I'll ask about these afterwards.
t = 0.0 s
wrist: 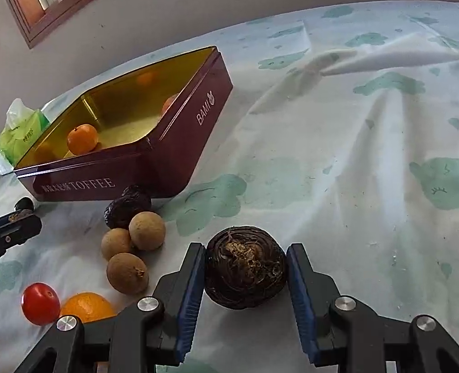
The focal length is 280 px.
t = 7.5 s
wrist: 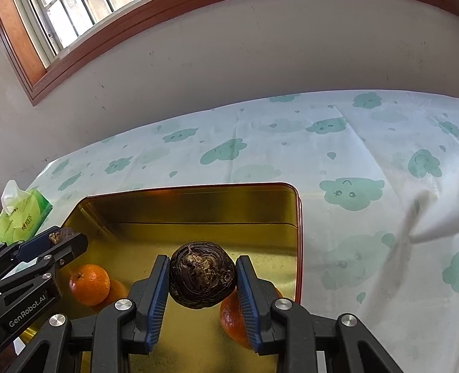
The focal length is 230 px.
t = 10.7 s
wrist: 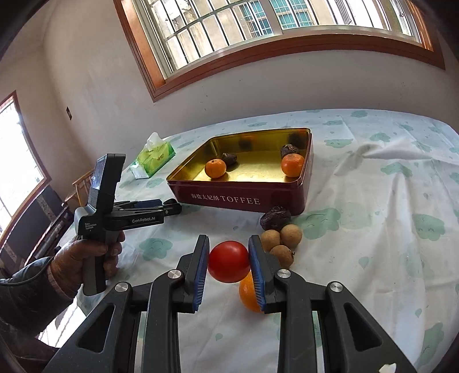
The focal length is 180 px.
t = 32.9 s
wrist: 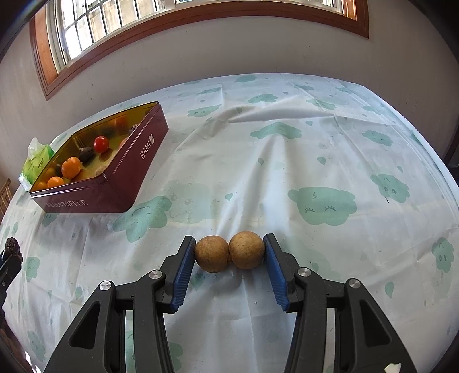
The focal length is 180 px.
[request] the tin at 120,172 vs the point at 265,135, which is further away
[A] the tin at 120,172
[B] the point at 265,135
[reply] B
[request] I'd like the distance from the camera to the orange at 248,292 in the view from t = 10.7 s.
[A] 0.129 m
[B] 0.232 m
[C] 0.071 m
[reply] A
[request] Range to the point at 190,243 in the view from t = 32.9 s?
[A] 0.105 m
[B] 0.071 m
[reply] A
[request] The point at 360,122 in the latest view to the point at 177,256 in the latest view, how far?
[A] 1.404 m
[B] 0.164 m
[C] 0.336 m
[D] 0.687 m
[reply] C
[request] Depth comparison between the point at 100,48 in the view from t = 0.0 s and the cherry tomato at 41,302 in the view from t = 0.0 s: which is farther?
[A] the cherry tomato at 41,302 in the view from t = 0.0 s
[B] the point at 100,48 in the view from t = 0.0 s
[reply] B
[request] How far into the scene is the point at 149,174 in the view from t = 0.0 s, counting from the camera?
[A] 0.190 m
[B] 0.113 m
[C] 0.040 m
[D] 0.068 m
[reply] A
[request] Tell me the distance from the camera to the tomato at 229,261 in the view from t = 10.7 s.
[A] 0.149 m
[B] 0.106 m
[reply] B
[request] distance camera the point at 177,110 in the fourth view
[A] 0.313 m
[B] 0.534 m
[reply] A
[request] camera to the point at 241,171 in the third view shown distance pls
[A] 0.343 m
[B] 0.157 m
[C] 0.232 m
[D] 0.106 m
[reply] A
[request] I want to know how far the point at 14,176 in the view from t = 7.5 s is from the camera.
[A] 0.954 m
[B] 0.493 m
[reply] A
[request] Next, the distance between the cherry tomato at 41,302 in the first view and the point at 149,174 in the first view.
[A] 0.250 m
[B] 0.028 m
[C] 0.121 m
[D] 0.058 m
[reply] C
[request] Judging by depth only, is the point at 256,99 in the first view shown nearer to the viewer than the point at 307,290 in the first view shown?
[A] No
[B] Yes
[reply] A
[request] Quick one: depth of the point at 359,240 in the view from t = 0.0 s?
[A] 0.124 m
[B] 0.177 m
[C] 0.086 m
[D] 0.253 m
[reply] A
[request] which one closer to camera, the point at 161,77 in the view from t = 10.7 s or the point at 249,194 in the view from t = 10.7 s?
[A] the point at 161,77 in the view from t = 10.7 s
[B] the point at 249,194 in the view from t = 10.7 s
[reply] B
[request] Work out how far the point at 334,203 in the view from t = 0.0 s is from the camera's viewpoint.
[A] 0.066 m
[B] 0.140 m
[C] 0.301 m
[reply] B
